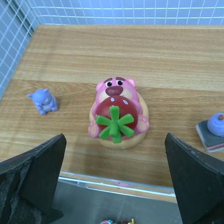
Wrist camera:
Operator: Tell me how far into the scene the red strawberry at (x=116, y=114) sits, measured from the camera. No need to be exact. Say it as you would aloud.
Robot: One hundred nineteen millimetres.
